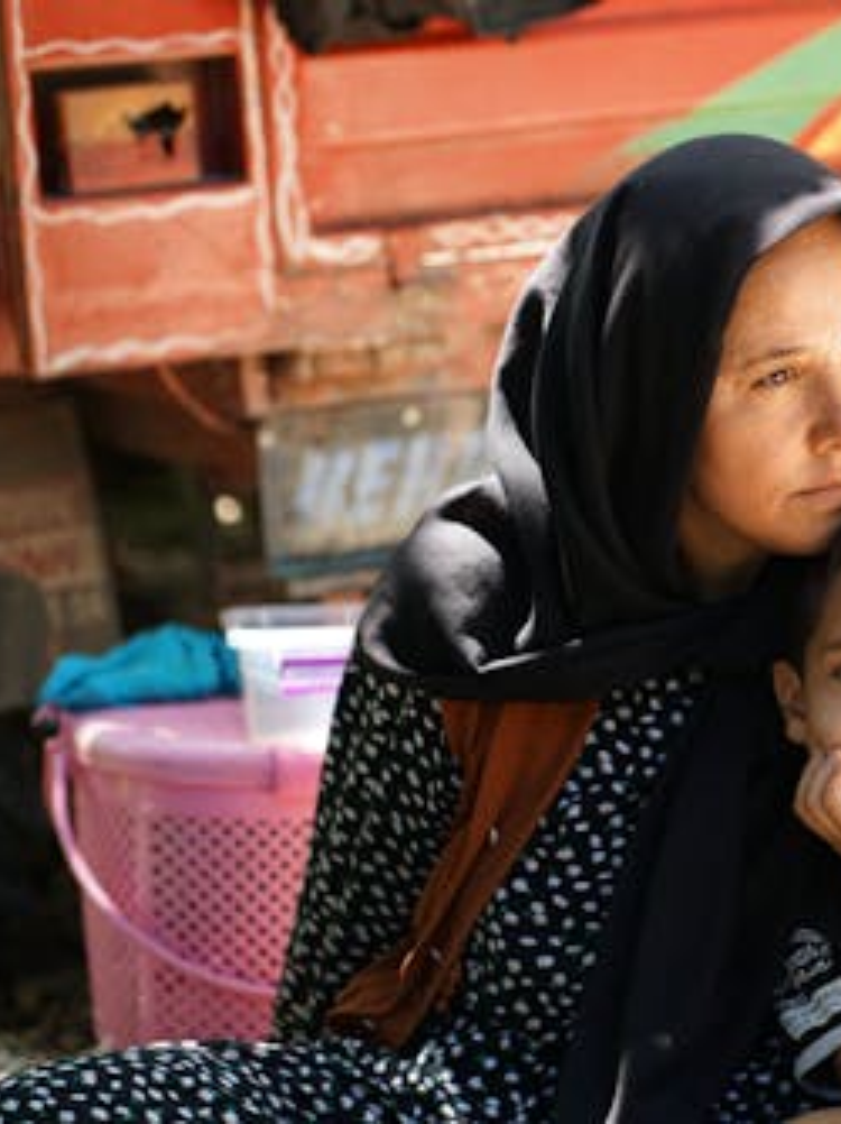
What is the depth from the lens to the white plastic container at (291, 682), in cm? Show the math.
Opposite edges: (301, 604), (302, 744)
True span parallel to the image plane ≈ 18.0 cm
Apparent span = √((302 − 301)² + (744 − 604)²) = 140 px
Focal length ≈ 3140 px
Distance = focal length × true span ÷ apparent span = 3140 × 18.0 ÷ 140 = 403.7 cm
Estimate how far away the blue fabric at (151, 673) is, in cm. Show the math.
Opposite edges: (40, 685), (238, 666)
True span parallel to the image plane ≈ 27.3 cm
Apparent span = √((238 − 40)² + (685 − 666)²) = 199 px
Distance = focal length × true span ÷ apparent span = 3140 × 27.3 ÷ 199 = 430.8 cm
